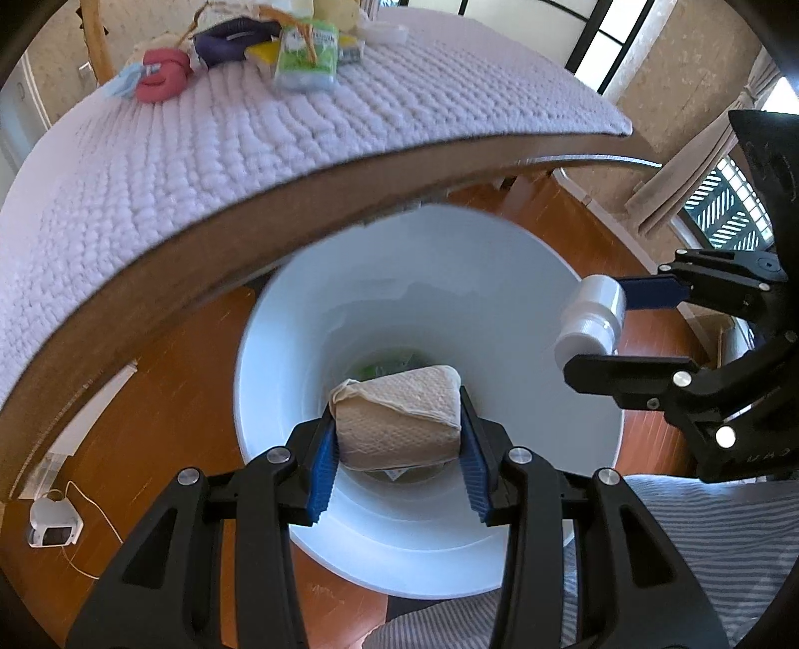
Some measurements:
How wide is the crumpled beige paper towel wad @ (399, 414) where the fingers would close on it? 1.5 inches
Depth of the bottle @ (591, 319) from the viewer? 3.9 inches
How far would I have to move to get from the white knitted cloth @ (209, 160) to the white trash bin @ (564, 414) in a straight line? 11.9 inches
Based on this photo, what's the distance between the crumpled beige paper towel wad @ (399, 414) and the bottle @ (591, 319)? 3.1 inches
